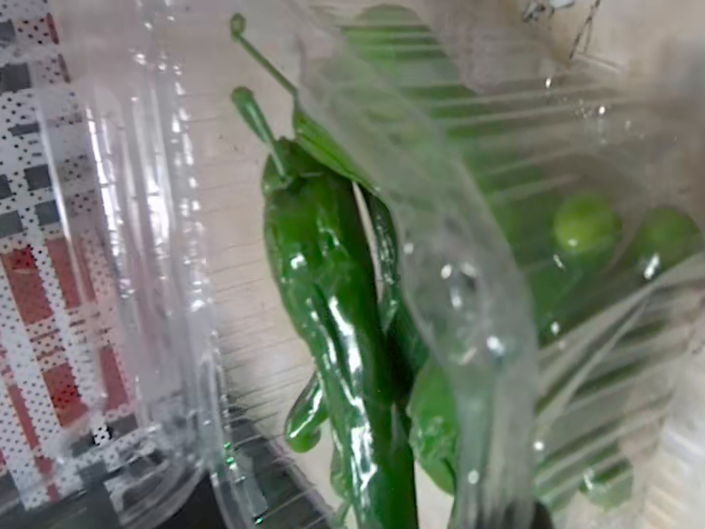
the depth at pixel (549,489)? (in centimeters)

That's 11.1 centimeters.

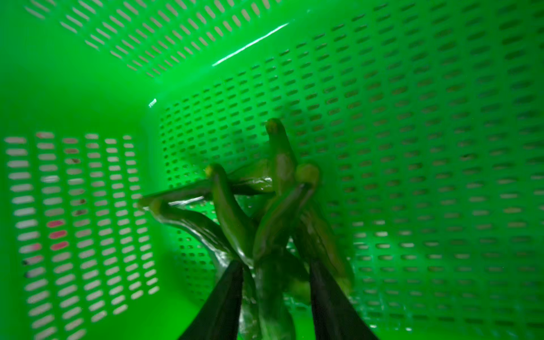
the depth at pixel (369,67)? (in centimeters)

That's 11.4 centimeters.

